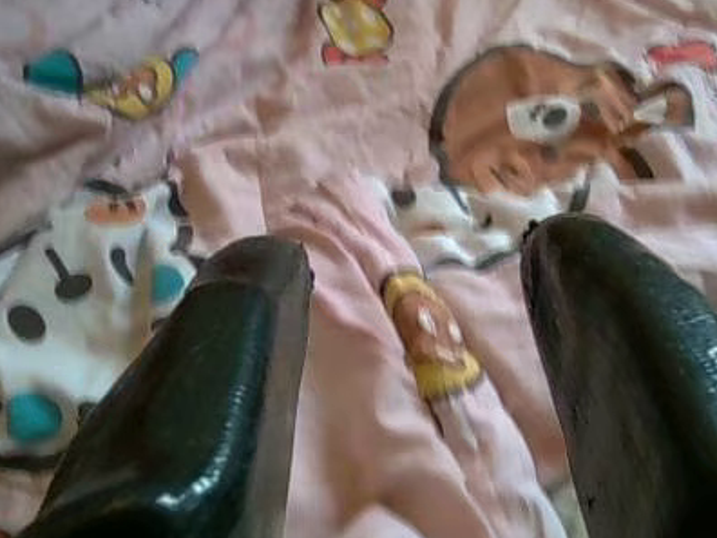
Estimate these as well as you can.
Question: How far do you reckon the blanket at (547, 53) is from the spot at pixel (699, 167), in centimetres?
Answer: around 17.3 cm

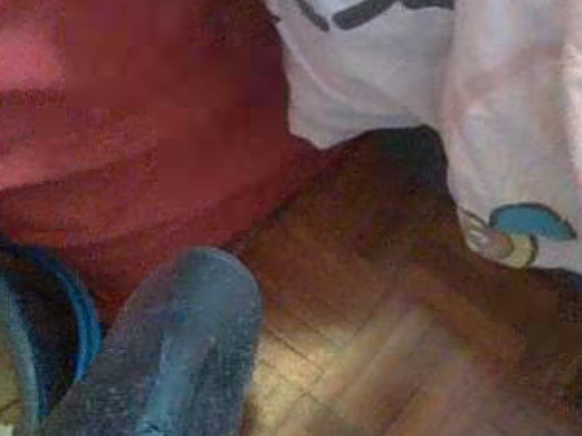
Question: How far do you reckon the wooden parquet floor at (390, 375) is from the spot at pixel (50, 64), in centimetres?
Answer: around 39.4 cm

